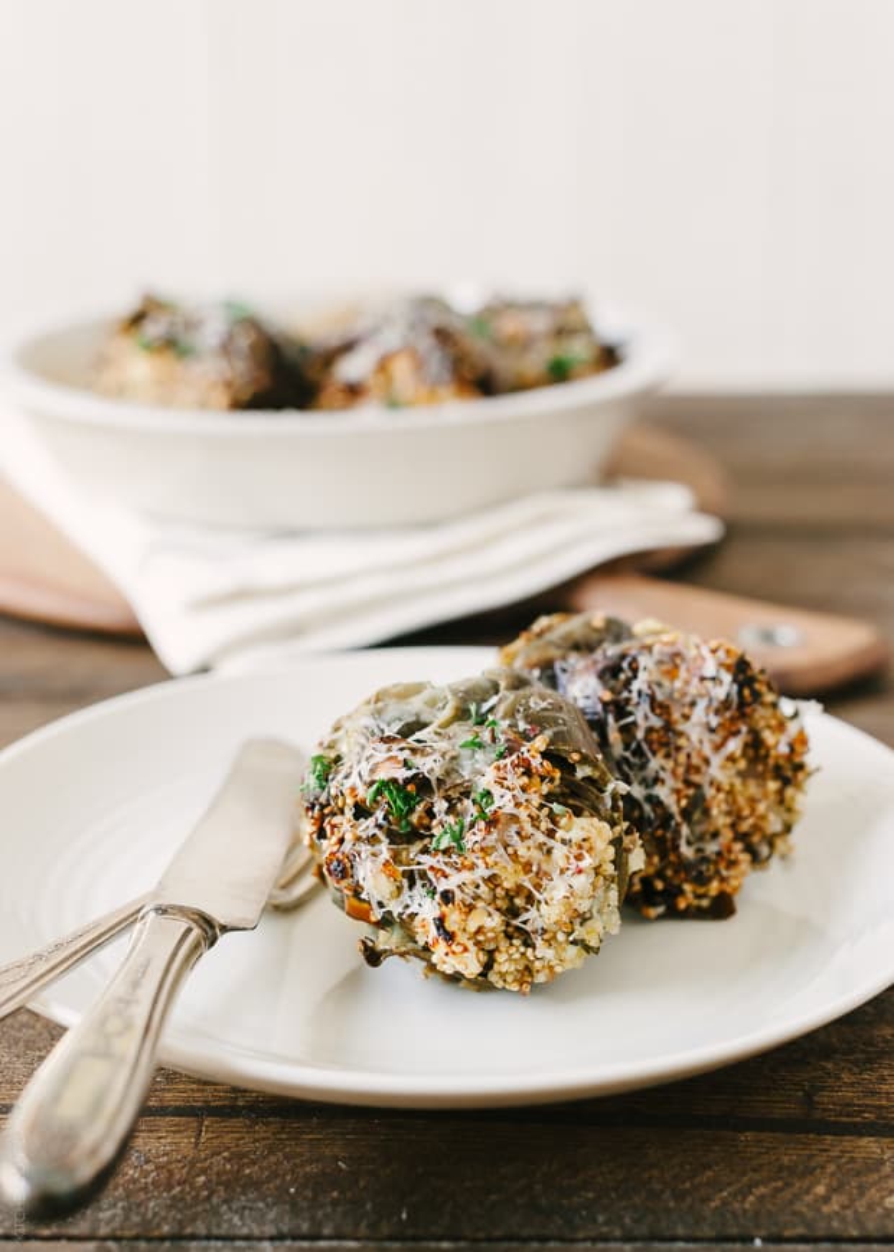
The stuffed artichoke located at x=472, y=830 measures 87 mm across.
